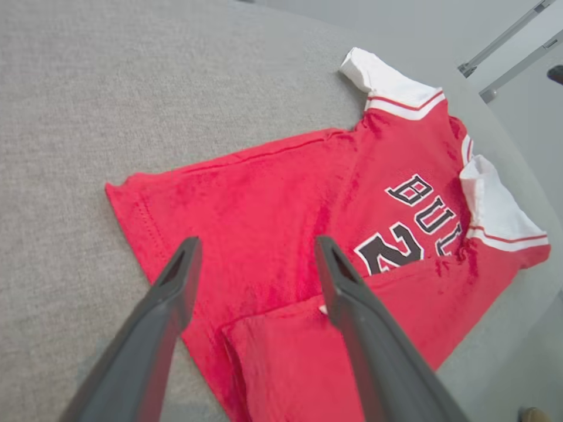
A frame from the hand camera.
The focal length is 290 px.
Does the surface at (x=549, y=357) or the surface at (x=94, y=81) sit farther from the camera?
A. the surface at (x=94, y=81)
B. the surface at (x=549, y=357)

B

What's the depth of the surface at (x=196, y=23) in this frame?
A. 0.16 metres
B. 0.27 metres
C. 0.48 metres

B

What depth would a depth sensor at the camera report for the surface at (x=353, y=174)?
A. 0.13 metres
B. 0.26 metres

B

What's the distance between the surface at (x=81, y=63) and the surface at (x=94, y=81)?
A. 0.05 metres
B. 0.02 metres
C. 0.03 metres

B

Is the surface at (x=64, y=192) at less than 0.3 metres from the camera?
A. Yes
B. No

A

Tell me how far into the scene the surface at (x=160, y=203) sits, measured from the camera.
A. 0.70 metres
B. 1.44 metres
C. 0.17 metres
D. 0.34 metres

C

